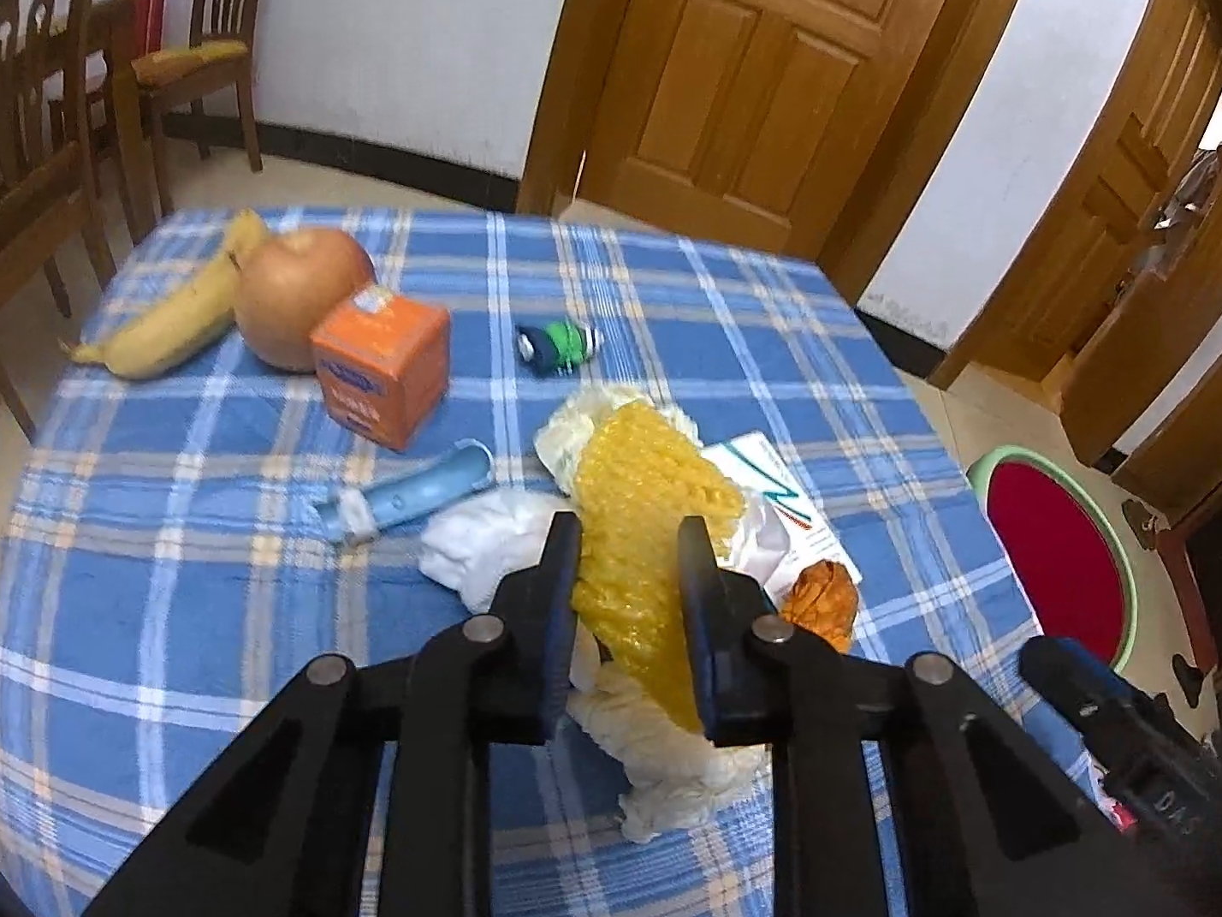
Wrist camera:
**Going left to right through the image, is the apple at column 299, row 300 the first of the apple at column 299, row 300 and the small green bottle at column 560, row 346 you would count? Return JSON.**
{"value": "yes"}

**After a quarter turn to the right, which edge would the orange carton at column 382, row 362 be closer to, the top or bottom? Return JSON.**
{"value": "top"}

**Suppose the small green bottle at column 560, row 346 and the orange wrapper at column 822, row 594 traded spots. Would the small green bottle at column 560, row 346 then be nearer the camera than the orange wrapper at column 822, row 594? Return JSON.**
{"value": "yes"}

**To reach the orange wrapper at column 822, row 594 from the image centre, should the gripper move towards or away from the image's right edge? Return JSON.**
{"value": "towards"}

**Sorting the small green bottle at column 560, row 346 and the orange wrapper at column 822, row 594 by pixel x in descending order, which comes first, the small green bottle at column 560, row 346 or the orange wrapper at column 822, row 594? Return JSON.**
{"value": "the orange wrapper"}

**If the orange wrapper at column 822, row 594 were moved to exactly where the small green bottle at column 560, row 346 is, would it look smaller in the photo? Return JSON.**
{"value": "yes"}

